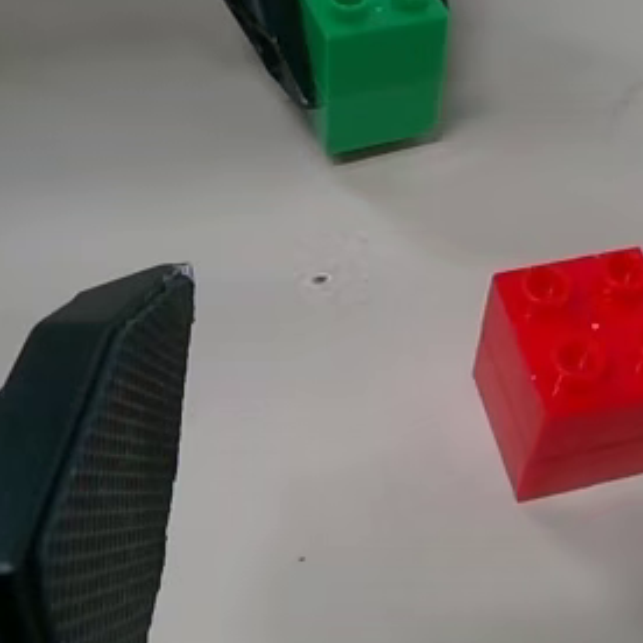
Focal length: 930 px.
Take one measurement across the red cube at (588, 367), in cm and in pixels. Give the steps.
True size ≈ 4.4 cm
Edges: (562, 259), (615, 478)
Size in the image = √((615 - 562)² + (478 - 259)²) = 225 px
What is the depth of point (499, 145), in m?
0.242
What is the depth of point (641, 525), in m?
0.175
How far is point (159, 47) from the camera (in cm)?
26.2
